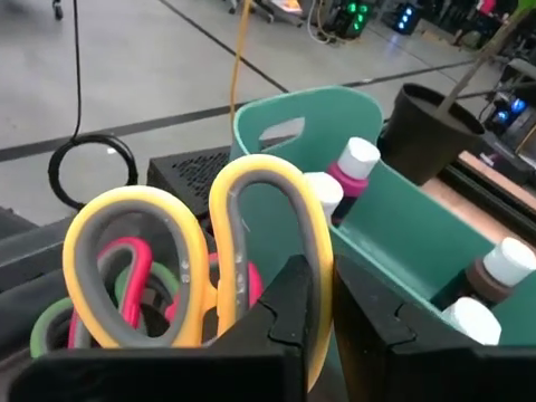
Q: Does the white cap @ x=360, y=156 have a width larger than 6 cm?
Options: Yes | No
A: No
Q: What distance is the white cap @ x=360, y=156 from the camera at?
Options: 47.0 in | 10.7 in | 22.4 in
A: 10.7 in
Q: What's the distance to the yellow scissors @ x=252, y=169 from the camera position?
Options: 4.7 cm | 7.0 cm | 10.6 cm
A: 10.6 cm
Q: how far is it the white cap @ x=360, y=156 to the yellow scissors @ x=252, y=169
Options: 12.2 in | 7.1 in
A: 7.1 in
